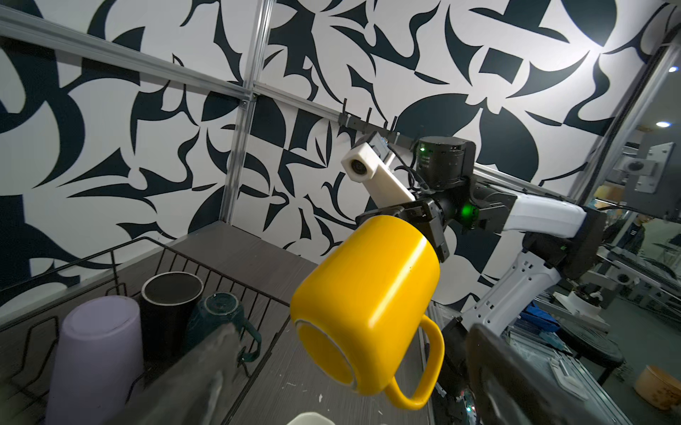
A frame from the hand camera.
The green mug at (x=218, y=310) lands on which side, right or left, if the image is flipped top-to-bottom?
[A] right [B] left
B
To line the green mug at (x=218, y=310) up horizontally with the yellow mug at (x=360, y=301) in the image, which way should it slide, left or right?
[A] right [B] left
A
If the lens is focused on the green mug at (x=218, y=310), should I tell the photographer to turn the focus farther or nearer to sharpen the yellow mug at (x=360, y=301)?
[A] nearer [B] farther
A
